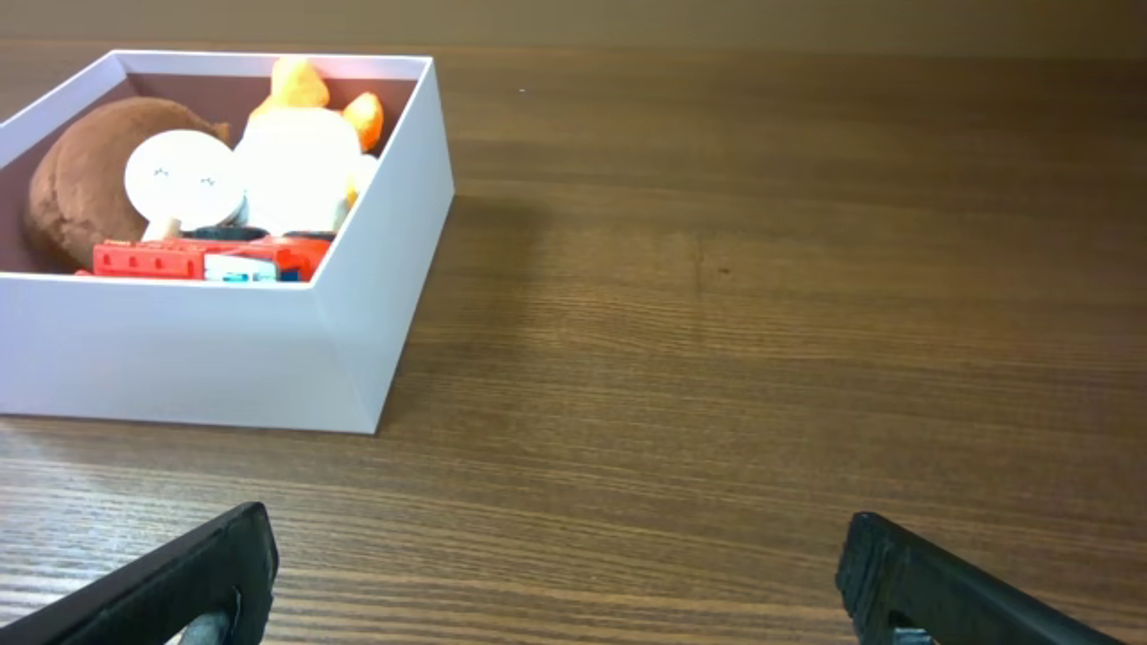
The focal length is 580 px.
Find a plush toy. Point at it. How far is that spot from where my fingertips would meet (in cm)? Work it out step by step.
Where the fingertips would meet: pixel (567, 533), depth ≈ 9.5 cm
Plush toy: pixel (81, 214), depth ≈ 26.6 cm
Ahead = object depth - fingertip depth = 26.6 - 9.5 = 17.1 cm
Right of the fingertips ≈ -22.5 cm
Down from the fingertips ≈ -8.4 cm
Distance = √(ahead² + right² + down²) = √(17.1² + (-22.5)² + (-8.4)²) = 29.5 cm
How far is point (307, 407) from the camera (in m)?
0.250
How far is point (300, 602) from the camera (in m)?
0.214
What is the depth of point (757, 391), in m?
0.282
